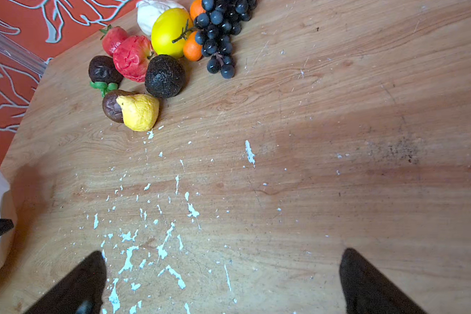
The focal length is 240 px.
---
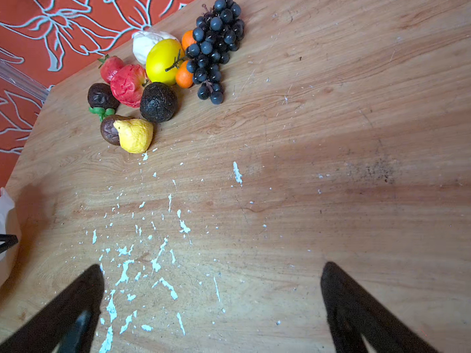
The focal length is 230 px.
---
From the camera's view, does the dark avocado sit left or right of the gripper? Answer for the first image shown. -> left
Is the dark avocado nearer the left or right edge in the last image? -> left
